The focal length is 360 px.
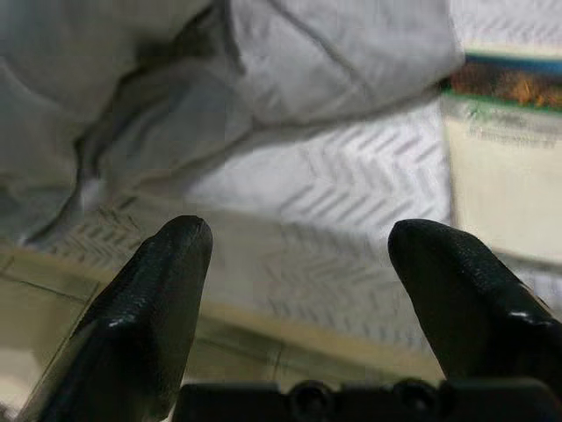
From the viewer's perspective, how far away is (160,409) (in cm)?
6.7

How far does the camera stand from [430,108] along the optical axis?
13.26 inches

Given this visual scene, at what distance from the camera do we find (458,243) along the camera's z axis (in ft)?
0.253

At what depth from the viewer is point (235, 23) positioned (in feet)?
0.925

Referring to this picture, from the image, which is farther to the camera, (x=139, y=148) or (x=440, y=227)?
(x=139, y=148)

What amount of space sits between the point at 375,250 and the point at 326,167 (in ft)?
0.255

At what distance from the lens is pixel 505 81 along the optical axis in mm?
368

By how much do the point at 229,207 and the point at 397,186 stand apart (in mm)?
137

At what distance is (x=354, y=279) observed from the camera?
315 millimetres

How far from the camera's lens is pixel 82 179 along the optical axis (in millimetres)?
260

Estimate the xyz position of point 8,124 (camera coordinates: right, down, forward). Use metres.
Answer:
(-0.163, -0.049, 0.210)

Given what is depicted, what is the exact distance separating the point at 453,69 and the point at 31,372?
765mm

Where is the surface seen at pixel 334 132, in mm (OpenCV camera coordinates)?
(46, -65, 309)

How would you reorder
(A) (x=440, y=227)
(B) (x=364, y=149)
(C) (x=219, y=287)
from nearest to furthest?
1. (A) (x=440, y=227)
2. (B) (x=364, y=149)
3. (C) (x=219, y=287)

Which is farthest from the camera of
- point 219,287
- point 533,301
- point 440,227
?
point 219,287

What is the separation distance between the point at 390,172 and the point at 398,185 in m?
0.013

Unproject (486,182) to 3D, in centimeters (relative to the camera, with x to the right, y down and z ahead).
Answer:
(17.0, -2.1, 29.3)

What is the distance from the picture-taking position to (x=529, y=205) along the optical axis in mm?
283

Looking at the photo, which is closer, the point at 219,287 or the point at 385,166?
the point at 385,166

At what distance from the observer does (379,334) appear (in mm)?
376

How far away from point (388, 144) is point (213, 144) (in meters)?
0.150

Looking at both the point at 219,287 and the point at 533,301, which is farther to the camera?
the point at 219,287

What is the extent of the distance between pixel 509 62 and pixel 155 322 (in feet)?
1.519
